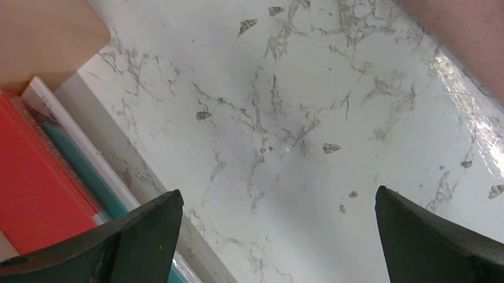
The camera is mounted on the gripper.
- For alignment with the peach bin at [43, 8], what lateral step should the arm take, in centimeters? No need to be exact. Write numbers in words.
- Twelve centimetres left
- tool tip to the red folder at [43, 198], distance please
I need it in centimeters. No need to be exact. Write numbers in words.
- Fifteen centimetres
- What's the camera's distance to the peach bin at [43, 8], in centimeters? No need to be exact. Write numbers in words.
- Seventeen centimetres
